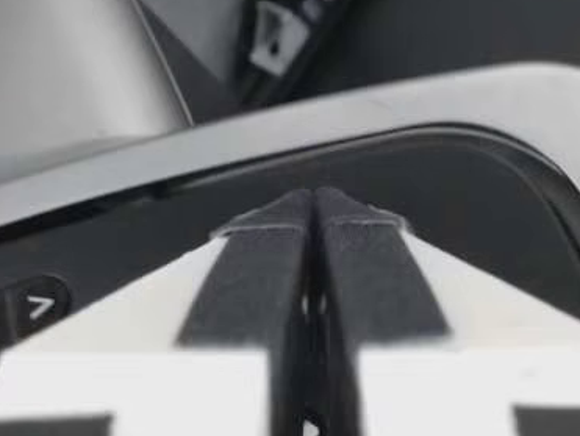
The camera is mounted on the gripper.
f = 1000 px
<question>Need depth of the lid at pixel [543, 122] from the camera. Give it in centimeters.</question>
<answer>Around 17.4 cm.</answer>
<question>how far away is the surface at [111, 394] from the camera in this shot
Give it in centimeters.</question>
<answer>Around 6.5 cm.</answer>
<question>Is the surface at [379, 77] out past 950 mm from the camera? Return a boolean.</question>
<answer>False</answer>
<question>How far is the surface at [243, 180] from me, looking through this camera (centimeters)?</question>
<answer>Around 17.8 cm.</answer>
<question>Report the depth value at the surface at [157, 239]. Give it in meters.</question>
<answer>Around 0.177 m.</answer>
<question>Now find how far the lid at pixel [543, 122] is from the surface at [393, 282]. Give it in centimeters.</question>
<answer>Around 9.9 cm.</answer>
